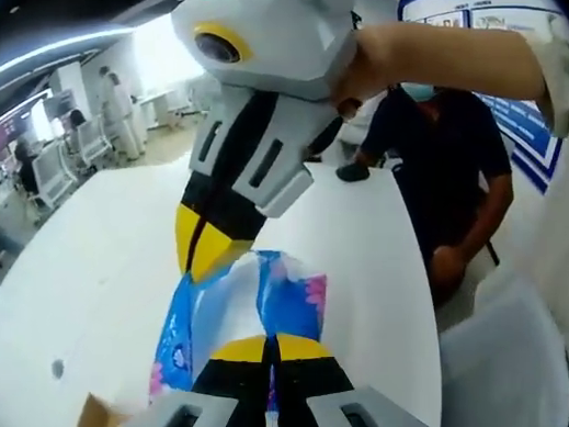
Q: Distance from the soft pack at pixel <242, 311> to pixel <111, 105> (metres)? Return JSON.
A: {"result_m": 3.7}
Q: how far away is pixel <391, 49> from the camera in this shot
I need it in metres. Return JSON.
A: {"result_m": 0.1}
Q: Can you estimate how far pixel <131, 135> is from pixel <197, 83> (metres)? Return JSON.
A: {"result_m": 1.7}
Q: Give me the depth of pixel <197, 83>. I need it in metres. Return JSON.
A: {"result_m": 3.7}
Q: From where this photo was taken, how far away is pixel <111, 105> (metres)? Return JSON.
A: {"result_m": 2.3}
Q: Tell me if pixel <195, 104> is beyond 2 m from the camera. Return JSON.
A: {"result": true}
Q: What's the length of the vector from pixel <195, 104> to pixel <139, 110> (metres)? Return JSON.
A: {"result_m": 1.1}
